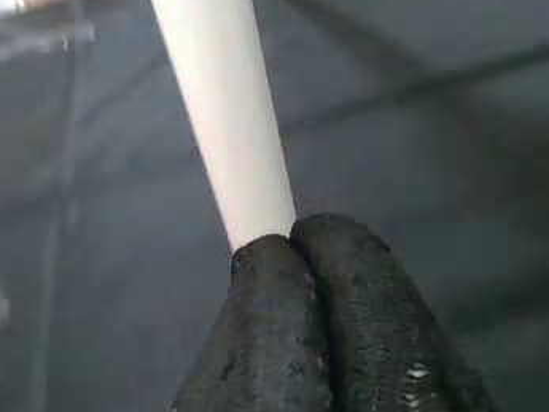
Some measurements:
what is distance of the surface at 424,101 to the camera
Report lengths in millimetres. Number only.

399

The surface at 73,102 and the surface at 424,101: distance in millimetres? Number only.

286

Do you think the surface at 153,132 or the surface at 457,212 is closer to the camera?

surface at 457,212

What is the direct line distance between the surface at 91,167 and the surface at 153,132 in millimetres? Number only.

51

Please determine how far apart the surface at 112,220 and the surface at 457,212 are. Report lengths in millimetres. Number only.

184

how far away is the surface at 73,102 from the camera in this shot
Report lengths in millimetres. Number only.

526

